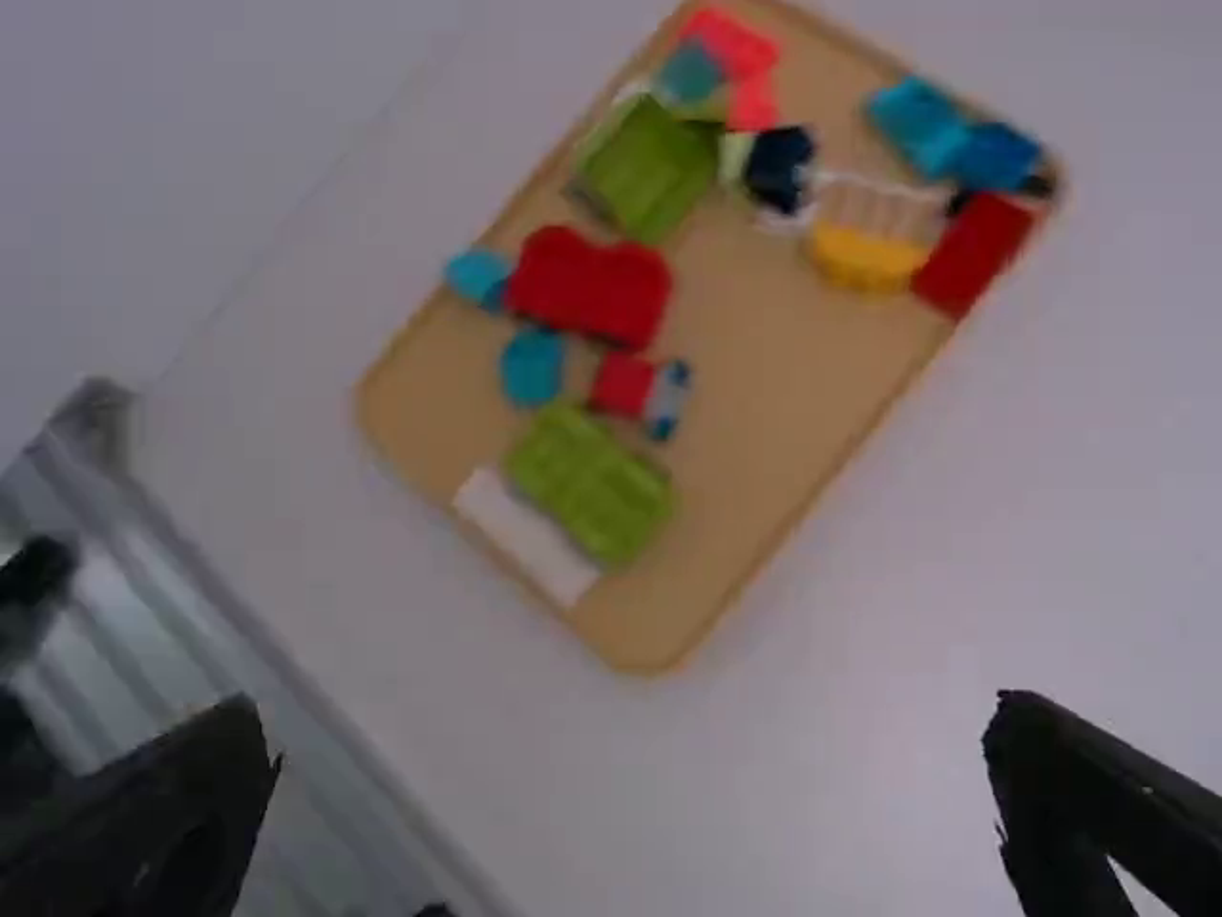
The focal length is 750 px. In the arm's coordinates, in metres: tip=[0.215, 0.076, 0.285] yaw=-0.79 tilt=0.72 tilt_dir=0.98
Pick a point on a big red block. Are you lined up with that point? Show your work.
Big red block: pixel (589, 289)
Going straight down, the gripper lands at: (731, 669)
Gap right in the image ≈ -0.074 m
Gap up in the image ≈ 0.214 m
Image right, in the arm's axes = (cos(yaw), sin(yaw)) = (cos(-0.79), sin(-0.79)) = (0.704, -0.710)
Image up, in the arm's axes = (-sin(yaw), cos(yaw)) = (0.710, 0.704)
Move = gap right · image right + gap up · image up = -0.074 · (0.704, -0.710) + 0.214 · (0.710, 0.704) = (0.100, 0.203) m
New position = tip + move = (0.215, 0.076) + (0.100, 0.203) = (0.315, 0.279) m
Length of the move = √(0.100² + 0.203²) = 0.226 m
Lined up (within 0.02 m)? 0.226 ≥ 0.02, so no
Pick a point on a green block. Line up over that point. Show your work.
Green block: pixel (589, 480)
Going straight down, the gripper lands at: (731, 669)
Gap right in the image ≈ -0.074 m
Gap up in the image ≈ 0.103 m
Image right, in the arm's axes = (cos(yaw), sin(yaw)) = (cos(-0.79), sin(-0.79)) = (0.704, -0.710)
Image up, in the arm's axes = (-sin(yaw), cos(yaw)) = (0.710, 0.704)
Move = gap right · image right + gap up · image up = -0.074 · (0.704, -0.710) + 0.103 · (0.710, 0.704) = (0.021, 0.125) m
New position = tip + move = (0.215, 0.076) + (0.021, 0.125) = (0.236, 0.201) m
Length of the move = √(0.021² + 0.125²) = 0.127 m
Lined up before the move (within 0.02 m)? 0.127 ≥ 0.02, so no
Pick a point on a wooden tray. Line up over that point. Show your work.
Wooden tray: pixel (768, 423)
Going straight down, the gripper lands at: (731, 669)
Gap right in the image ≈ 0.026 m
Gap up in the image ≈ 0.137 m
Image right, in the arm's axes = (cos(yaw), sin(yaw)) = (cos(-0.79), sin(-0.79)) = (0.704, -0.710)
Image up, in the arm's axes = (-sin(yaw), cos(yaw)) = (0.710, 0.704)
Move = gap right · image right + gap up · image up = 0.026 · (0.704, -0.710) + 0.137 · (0.710, 0.704) = (0.116, 0.078) m
New position = tip + move = (0.215, 0.076) + (0.116, 0.078) = (0.331, 0.154) m
Length of the move = √(0.116² + 0.078²) = 0.140 m
Lined up before the move (within 0.02 m)? 0.140 ≥ 0.02, so no
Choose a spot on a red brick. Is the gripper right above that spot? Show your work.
Red brick: pixel (972, 251)
Going straight down, the gripper lands at: (731, 669)
Gap right in the image ≈ 0.138 m
Gap up in the image ≈ 0.219 m
Image right, in the arm's axes = (cos(yaw), sin(yaw)) = (cos(-0.79), sin(-0.79)) = (0.704, -0.710)
Image up, in the arm's axes = (-sin(yaw), cos(yaw)) = (0.710, 0.704)
Move = gap right · image right + gap up · image up = 0.138 · (0.704, -0.710) + 0.219 · (0.710, 0.704) = (0.253, 0.056) m
New position = tip + move = (0.215, 0.076) + (0.253, 0.056) = (0.468, 0.132) m
Length of the move = √(0.253² + 0.056²) = 0.259 m
Lined up (within 0.02 m)? 0.259 ≥ 0.02, so no
